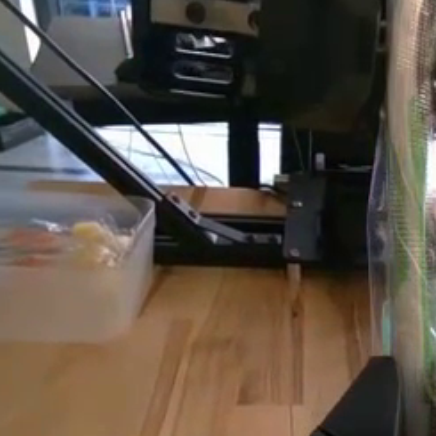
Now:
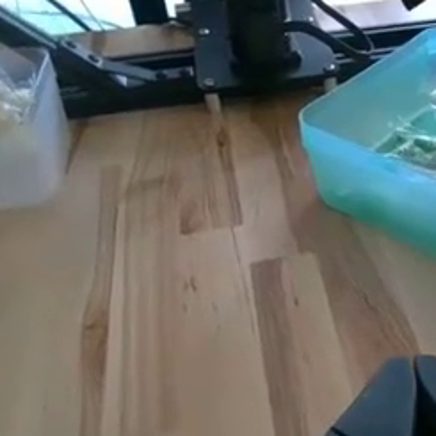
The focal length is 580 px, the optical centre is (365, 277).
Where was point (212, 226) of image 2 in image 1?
[271, 402]
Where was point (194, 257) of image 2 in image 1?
[247, 432]
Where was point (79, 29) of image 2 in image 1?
[178, 176]
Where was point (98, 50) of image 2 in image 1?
[196, 205]
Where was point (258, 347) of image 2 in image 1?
out of view
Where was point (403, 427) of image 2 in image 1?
on the gripper
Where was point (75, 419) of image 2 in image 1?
out of view
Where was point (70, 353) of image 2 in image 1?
out of view
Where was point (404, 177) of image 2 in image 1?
out of view
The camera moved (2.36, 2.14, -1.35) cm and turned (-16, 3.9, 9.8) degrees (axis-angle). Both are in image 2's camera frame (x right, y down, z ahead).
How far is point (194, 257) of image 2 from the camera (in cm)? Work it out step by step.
Match in image 1: (247, 432)
Lens distortion: small
With the camera's turn undone = (247, 432) rotated by (16, -3.9, -9.8) degrees = (225, 289)
Shift in y = 289 - 257 = 32 px
Pixels from centre = 289 - 277 = 12 px
Depth = (focal length * move down - pixels from centre * move ahead) / shift = (580 * 2.14 - 12 * (-1.35)) / 32 = (1241.2 - (-16.2)) / 32 = 1257.4 / 32 = 39.3 cm
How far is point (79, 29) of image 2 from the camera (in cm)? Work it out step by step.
Match in image 1: (178, 176)
Lens distortion: too large to triangulate
Depth by eye ~ 62.5 cm
